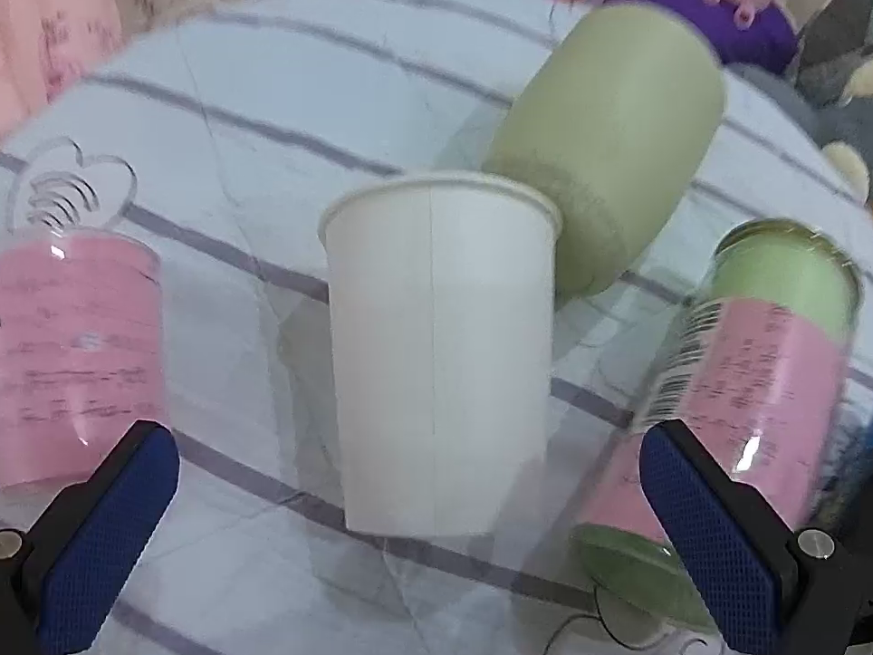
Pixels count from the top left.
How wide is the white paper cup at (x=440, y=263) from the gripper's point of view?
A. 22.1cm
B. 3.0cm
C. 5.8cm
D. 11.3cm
C.
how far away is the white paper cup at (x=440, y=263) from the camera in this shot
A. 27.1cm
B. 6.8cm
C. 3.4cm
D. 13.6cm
D.
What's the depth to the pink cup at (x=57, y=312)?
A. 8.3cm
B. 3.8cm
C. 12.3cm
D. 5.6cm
C.
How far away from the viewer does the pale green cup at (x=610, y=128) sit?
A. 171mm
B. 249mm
A.
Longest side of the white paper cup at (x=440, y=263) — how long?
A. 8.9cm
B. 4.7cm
A.
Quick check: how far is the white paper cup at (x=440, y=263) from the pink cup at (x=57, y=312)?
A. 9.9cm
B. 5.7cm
A.
